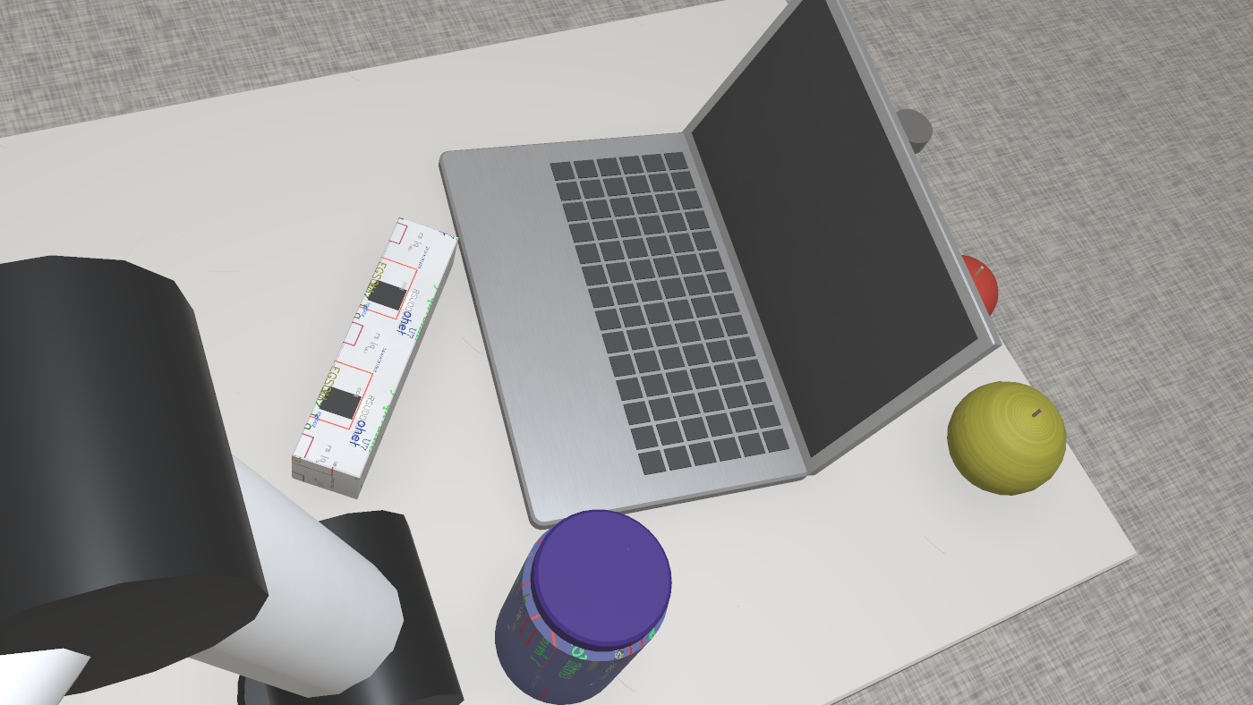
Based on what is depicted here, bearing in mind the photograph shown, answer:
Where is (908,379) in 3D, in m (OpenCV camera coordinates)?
(0.181, 0.017, 0.765)

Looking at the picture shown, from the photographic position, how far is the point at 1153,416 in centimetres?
215.4

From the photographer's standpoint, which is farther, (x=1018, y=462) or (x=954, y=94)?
(x=954, y=94)

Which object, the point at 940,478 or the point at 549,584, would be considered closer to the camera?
the point at 549,584

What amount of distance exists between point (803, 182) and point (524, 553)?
325 millimetres

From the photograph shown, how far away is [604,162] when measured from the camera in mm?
933

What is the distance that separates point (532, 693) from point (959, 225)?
1744 millimetres

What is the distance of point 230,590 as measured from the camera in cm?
32.1

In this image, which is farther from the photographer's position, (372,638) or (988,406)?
(988,406)

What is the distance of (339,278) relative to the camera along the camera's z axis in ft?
2.769

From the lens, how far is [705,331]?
0.880m

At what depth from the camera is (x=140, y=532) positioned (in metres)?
0.297

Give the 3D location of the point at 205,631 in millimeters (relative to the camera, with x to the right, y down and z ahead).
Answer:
(-121, 80, 344)

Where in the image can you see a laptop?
(715, 284)

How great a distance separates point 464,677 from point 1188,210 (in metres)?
2.160

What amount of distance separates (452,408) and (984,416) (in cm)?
37.1

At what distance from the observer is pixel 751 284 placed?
2.939 ft

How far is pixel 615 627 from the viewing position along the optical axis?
0.632 metres
